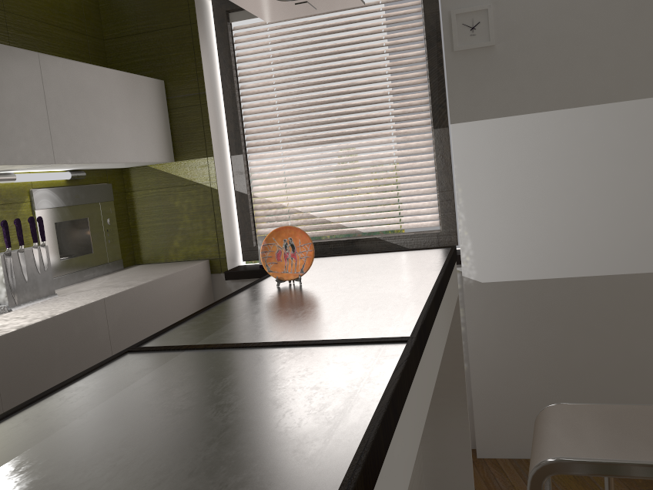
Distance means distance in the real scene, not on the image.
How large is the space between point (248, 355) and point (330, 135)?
2.45 metres

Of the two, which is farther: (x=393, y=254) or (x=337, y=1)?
(x=393, y=254)

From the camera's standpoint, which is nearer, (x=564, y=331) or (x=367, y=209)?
(x=564, y=331)

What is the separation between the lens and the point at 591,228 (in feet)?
10.3

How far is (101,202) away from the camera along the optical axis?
3531 mm

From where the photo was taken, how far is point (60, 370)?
2.38m

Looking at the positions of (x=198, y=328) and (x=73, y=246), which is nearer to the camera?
(x=198, y=328)

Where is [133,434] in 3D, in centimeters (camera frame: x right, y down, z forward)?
(-28, 28, 99)

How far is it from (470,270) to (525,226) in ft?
1.06

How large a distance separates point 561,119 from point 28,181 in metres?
2.39

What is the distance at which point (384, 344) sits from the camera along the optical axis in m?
1.37

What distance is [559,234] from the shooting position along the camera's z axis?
3.18 meters

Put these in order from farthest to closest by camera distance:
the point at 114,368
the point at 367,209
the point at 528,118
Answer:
1. the point at 367,209
2. the point at 528,118
3. the point at 114,368

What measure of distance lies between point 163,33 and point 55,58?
1.00 metres

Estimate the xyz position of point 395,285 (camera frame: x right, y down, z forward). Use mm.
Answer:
(203, 120, 2027)

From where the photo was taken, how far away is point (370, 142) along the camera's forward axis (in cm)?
364

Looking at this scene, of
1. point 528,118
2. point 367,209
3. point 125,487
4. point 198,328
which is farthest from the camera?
point 367,209

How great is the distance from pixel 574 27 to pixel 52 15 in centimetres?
242

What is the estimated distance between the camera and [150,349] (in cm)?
150

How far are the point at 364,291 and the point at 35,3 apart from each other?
227 cm

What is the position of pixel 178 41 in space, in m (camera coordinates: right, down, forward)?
(-0.78, -1.07, 3.61)

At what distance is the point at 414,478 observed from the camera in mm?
2642

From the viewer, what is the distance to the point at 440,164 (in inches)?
139
